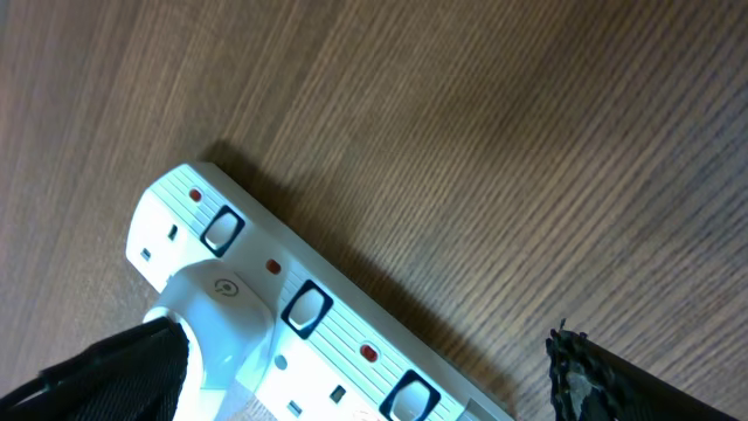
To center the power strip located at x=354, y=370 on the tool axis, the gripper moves zero inches left and two inches down.
